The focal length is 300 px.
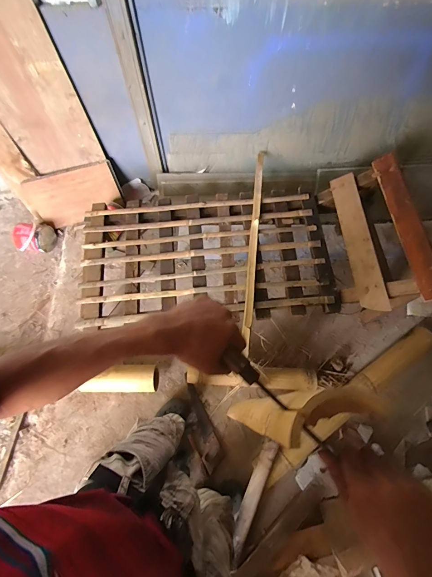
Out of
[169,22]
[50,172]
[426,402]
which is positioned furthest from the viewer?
[50,172]

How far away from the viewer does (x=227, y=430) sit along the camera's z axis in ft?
4.403

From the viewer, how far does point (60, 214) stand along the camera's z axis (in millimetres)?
1719

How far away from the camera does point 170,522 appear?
440 millimetres

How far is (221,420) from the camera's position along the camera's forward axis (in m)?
1.355

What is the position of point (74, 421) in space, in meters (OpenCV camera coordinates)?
(-0.652, 0.612, 1.362)

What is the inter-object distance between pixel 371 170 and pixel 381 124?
0.314 metres

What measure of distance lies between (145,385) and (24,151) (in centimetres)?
125.9

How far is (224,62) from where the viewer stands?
1.217 meters

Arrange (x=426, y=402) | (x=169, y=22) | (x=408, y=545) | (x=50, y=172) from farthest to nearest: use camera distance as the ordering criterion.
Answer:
(x=50, y=172)
(x=426, y=402)
(x=169, y=22)
(x=408, y=545)

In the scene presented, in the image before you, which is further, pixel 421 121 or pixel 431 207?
pixel 431 207

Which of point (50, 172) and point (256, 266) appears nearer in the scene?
point (256, 266)

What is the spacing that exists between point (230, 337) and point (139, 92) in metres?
1.328

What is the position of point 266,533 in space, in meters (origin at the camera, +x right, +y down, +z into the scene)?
(0.200, 0.973, 1.183)

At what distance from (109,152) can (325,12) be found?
114.1 centimetres

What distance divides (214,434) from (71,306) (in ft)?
3.201

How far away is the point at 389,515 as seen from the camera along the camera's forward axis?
0.296m

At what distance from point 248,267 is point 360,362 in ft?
2.410

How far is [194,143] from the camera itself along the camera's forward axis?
1515 mm

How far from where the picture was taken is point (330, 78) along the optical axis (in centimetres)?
125.5

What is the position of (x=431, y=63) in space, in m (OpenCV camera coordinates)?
(0.861, -0.897, 1.194)

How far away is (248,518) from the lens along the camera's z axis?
1146 mm

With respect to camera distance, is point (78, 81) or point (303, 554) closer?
point (303, 554)
